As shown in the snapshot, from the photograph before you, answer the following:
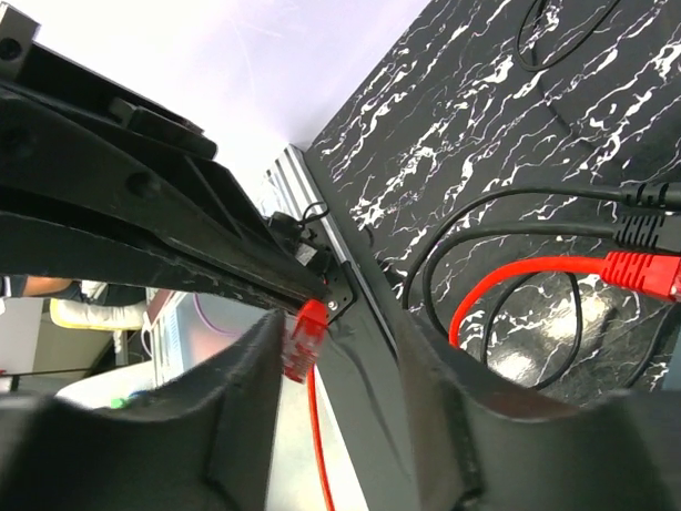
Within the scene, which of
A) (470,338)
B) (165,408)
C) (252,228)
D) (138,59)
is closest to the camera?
(165,408)

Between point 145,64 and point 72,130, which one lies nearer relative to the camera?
point 72,130

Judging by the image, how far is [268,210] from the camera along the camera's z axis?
858 mm

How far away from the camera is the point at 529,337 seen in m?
0.442

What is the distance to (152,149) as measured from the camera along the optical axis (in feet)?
0.493

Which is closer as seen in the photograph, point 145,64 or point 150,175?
point 150,175

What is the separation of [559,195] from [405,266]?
20.7 centimetres

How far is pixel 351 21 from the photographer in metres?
0.751

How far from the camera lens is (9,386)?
2.066 m

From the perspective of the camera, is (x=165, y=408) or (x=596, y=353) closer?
(x=165, y=408)

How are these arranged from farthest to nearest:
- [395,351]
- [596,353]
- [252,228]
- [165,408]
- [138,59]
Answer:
1. [138,59]
2. [395,351]
3. [596,353]
4. [252,228]
5. [165,408]

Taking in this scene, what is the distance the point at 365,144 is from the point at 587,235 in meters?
0.590

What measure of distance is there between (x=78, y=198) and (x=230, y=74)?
27.74 inches

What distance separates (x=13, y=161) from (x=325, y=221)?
0.612 meters

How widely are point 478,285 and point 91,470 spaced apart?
20.3 cm

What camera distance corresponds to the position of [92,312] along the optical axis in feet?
5.281

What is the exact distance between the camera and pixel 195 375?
90mm

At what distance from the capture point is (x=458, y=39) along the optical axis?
0.645 metres

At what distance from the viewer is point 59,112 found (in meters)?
0.118

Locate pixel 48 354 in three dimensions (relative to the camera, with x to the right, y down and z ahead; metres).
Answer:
(-1.544, 0.521, 2.280)

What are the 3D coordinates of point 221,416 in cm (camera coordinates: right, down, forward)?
(-2.1, 2.8, 7.5)

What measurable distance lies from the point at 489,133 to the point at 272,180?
0.469 meters

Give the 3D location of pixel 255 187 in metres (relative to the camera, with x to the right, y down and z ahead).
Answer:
(-0.180, -0.143, 0.926)
